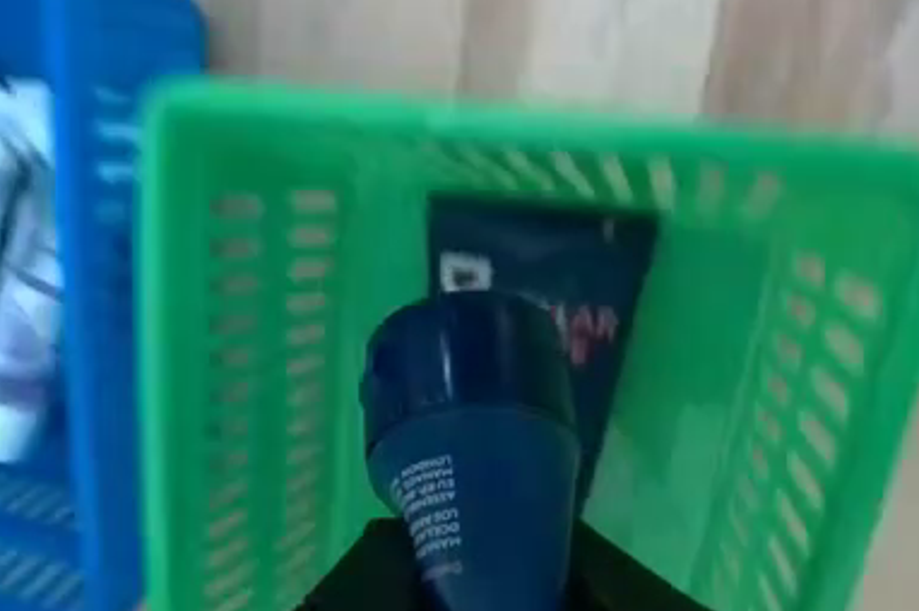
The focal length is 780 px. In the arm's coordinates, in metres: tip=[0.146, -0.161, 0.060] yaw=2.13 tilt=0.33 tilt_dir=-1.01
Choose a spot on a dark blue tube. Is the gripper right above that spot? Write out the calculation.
Dark blue tube: pixel (460, 381)
Going straight down, the gripper lands at: (566, 369)
Offset right in the picture ≈ 0.001 m
Offset up in the picture ≈ 0.028 m
Picture right, in the arm's axes = (cos(yaw), sin(yaw)) = (cos(2.13), sin(2.13)) = (-0.531, 0.848)
Picture up, in the arm's axes = (-sin(yaw), cos(yaw)) = (-0.848, -0.531)
Move = offset right × picture right + offset up × picture up = 0.001 × (-0.531, 0.848) + 0.028 × (-0.848, -0.531) = (-0.024, -0.014) m
Target = tip + move = (0.146, -0.161) + (-0.024, -0.014) = (0.122, -0.175) m
Distance to move = √((-0.024)² + (-0.014)²) = 0.028 m
Lined up (within 0.02 m)? 0.028 ≥ 0.02, so no
